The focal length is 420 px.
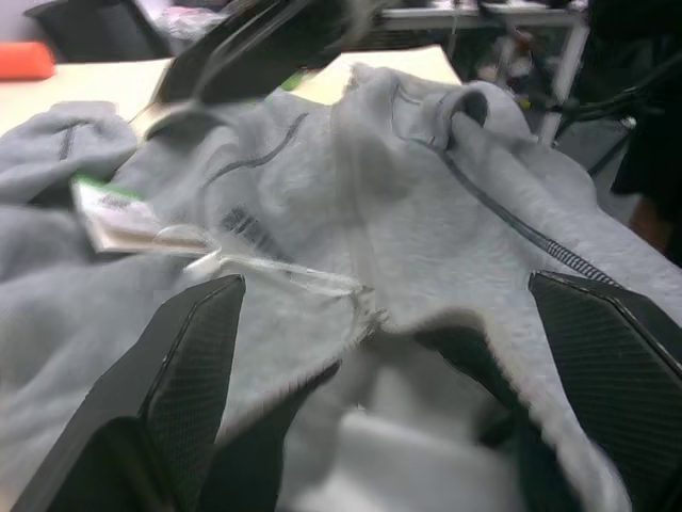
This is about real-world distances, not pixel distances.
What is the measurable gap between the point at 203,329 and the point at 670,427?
0.247 ft

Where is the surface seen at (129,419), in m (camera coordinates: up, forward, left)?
(-0.021, 0.055, 0.028)

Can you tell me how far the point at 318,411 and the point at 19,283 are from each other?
0.121 m

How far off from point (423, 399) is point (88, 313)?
12.1cm

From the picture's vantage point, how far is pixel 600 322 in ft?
0.247

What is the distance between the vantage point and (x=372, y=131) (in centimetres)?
25.7

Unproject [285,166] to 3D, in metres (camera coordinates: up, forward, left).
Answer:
(0.055, 0.258, 0.034)

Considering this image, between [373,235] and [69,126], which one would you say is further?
[69,126]

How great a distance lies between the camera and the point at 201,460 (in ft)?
0.235

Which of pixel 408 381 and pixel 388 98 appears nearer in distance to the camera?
pixel 408 381

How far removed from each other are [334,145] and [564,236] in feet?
0.465

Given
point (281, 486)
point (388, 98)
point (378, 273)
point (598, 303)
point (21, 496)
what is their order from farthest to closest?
point (388, 98) > point (378, 273) > point (281, 486) > point (598, 303) > point (21, 496)

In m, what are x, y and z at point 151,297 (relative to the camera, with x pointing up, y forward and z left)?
(-0.015, 0.163, 0.074)

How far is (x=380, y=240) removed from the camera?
20.0 centimetres

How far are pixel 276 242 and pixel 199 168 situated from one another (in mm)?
81

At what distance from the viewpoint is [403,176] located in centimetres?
23.6

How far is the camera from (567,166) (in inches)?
9.37

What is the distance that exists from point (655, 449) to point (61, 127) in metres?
0.370

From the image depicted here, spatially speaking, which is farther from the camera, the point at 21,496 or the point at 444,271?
the point at 444,271

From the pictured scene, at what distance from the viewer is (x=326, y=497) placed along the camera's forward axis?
0.122 m

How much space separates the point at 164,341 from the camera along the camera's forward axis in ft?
0.221

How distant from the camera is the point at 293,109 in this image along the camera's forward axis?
0.325 metres

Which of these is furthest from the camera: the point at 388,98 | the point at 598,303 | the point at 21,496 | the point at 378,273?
the point at 388,98
